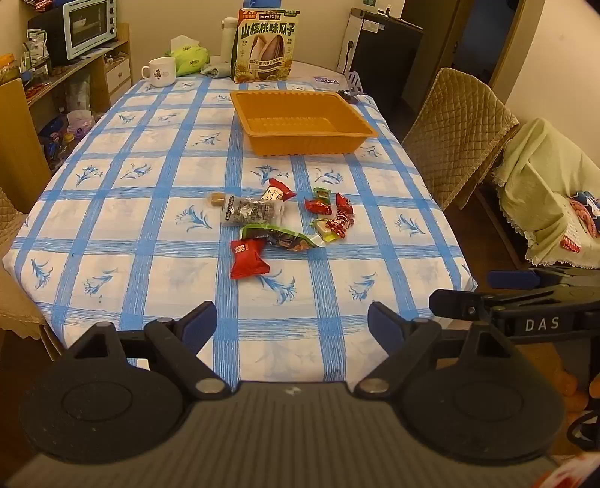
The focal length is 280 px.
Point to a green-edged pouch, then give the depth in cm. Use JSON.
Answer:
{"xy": [281, 237], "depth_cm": 36.7}

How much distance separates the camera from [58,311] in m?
0.261

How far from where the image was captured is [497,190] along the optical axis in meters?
1.668

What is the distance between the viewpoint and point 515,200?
1.500 meters

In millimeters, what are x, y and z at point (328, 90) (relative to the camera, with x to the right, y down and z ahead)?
(116, -476, 815)

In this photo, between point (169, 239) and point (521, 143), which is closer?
point (169, 239)

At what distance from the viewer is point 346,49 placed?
1165mm

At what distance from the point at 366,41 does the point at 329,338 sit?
4.036 ft

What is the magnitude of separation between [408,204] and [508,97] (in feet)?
6.191

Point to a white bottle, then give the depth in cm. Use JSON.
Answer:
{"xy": [227, 38], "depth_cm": 79.0}

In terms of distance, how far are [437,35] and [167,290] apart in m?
3.173

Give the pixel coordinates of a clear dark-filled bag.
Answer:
[250, 211]

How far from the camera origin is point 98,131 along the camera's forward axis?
51.8 cm

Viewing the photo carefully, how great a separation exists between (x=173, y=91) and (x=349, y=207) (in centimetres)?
62.7

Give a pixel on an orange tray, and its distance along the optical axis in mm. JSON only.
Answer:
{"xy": [300, 98], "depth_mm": 615}

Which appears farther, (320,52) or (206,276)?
(320,52)

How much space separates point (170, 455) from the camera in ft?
0.120

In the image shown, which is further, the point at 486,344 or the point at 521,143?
the point at 521,143

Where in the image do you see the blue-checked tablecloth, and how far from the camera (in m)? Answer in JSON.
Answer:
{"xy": [149, 210], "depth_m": 0.392}

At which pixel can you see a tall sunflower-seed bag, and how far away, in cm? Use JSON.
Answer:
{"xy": [264, 45], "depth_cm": 68.8}

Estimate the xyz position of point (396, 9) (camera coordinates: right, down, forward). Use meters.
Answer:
(0.545, -1.197, 1.024)

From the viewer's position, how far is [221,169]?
0.475 meters

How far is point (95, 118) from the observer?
1066mm
